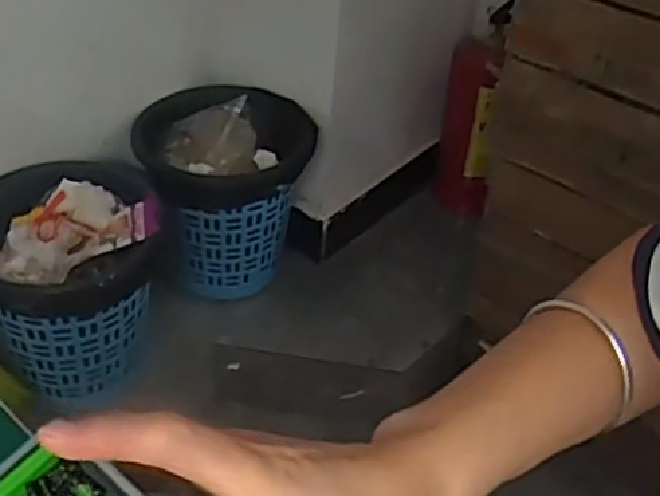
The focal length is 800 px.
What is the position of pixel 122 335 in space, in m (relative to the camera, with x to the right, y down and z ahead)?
(-0.278, 0.119, 1.061)

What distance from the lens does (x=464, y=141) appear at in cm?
146.4

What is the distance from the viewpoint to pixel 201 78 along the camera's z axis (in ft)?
4.38

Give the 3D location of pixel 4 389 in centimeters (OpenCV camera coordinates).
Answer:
(-42.9, 18.8, 102.9)

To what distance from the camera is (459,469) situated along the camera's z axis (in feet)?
1.00

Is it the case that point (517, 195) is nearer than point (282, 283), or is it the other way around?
point (517, 195)

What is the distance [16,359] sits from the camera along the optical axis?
1058 mm

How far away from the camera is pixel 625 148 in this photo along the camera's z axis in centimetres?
97.4

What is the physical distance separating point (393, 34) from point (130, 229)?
0.52m

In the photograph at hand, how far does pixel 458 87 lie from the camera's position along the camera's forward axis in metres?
1.38

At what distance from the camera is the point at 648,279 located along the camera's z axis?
341 mm

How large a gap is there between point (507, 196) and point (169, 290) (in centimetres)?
54.3

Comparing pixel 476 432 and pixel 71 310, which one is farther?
pixel 71 310

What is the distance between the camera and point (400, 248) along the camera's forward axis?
143.7 cm

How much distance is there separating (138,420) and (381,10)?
101.5 centimetres

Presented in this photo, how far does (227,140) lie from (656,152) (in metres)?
0.61

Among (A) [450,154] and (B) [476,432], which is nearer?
(B) [476,432]

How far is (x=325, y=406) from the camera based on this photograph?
1300 mm

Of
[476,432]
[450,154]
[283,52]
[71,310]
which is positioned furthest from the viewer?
[450,154]

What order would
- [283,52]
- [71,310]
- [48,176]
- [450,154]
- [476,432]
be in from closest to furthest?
[476,432], [71,310], [48,176], [283,52], [450,154]

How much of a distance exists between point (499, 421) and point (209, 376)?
0.98 metres

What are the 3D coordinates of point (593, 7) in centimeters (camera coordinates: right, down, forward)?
(29.1, -26.9, 91.9)

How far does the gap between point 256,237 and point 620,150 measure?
52.4 cm
